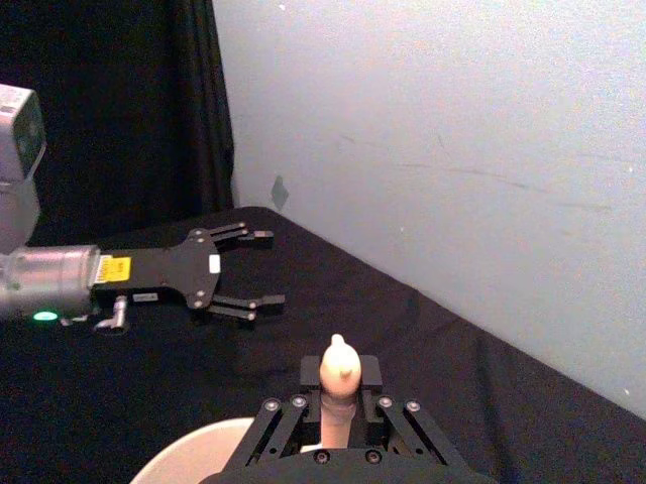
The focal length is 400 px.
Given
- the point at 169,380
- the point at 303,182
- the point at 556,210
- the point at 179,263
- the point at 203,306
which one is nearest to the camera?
the point at 203,306

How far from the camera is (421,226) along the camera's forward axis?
516 mm

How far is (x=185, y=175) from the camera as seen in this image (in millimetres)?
930

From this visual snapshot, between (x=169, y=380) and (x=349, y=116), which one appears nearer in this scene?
(x=169, y=380)

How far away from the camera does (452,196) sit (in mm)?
463

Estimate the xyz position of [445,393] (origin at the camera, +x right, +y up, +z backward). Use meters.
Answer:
(0.118, -0.143, -0.374)

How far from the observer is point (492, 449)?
321mm

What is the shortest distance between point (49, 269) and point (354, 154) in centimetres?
41.6

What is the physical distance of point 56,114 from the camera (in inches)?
29.15

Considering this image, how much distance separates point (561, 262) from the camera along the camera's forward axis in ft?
1.238

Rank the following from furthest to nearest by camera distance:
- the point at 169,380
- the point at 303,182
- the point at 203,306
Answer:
the point at 303,182, the point at 169,380, the point at 203,306

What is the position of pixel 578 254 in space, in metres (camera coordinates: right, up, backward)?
(0.237, -0.011, -0.363)

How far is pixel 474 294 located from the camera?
473 mm

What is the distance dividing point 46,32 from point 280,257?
0.582 metres

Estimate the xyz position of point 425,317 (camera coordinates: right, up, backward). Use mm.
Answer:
(127, -91, -484)

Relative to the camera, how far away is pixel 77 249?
0.307 metres

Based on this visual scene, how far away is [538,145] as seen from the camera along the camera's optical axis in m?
0.367

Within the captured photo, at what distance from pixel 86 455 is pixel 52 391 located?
96 mm

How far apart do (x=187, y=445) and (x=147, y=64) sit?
0.798 meters

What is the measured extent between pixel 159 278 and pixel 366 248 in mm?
363

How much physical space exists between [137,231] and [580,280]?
0.711 metres

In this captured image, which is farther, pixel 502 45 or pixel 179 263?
pixel 502 45
